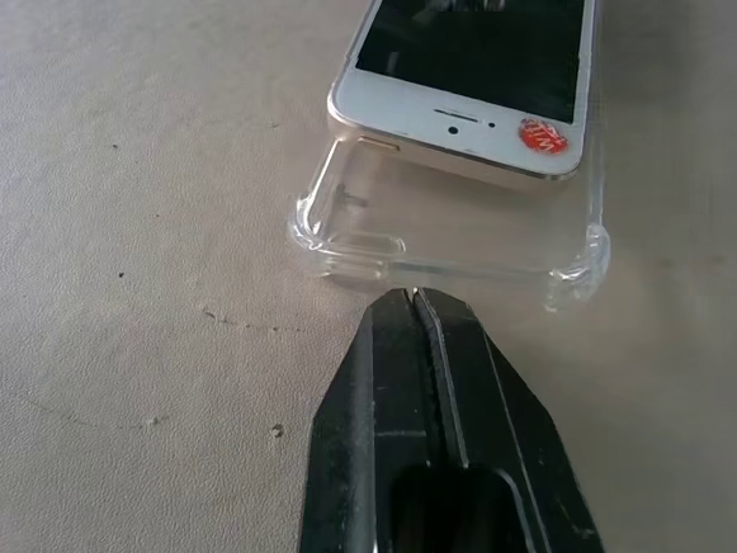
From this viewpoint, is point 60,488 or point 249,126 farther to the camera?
point 249,126

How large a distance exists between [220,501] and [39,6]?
0.159m

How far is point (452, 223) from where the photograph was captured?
120 millimetres

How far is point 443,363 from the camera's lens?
69 millimetres

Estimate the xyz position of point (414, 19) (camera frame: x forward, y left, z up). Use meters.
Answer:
(0.125, -0.012, 0.065)

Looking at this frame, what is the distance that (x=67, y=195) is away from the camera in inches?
4.77

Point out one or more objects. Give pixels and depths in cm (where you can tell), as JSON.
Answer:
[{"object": "white smartphone", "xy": [477, 58], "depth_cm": 12.0}, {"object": "clear plastic phone case", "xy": [453, 230]}]

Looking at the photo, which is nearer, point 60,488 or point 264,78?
point 60,488

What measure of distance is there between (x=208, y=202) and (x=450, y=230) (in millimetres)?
59

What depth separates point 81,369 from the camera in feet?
0.332

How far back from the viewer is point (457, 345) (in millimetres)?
73

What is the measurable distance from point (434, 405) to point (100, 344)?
7.6 cm

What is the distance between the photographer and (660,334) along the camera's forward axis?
0.367 feet

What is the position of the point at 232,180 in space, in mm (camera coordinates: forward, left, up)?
(125, 34, 24)

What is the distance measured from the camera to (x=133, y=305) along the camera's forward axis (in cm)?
10.8

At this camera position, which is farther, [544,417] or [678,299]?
[678,299]

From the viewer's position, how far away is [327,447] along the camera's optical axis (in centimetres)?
6.1

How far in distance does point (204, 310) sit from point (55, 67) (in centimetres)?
9.4
